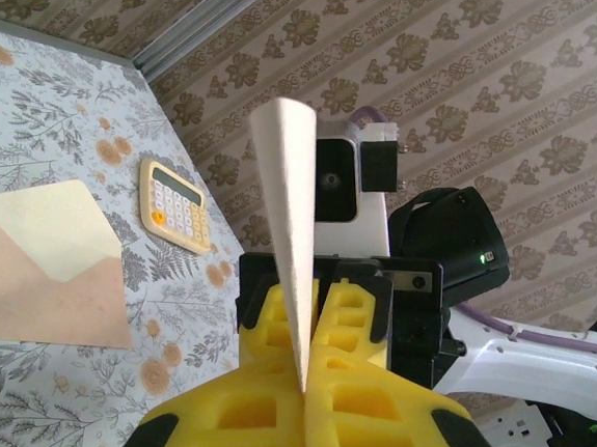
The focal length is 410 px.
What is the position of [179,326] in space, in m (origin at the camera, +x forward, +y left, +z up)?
(0.511, 0.151, -0.130)

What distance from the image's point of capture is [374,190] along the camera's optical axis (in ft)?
0.60

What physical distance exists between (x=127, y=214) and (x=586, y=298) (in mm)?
764

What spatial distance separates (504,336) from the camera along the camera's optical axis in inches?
13.04

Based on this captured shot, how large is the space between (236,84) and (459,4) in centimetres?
41.7

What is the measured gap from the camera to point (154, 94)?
82.4 cm

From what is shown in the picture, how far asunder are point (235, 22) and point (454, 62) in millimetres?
407

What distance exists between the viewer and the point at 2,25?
503 millimetres

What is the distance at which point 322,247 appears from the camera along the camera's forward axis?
0.707 ft

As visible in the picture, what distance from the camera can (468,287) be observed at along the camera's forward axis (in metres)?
0.27

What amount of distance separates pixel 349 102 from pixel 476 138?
23.1 cm

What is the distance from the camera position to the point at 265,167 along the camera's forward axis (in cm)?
6.5

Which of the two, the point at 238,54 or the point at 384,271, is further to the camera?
the point at 238,54

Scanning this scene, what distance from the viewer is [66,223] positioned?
434mm

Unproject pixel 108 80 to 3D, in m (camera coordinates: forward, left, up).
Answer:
(0.638, 0.304, 0.229)

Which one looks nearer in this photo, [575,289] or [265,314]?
[265,314]

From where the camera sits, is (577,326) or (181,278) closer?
(181,278)
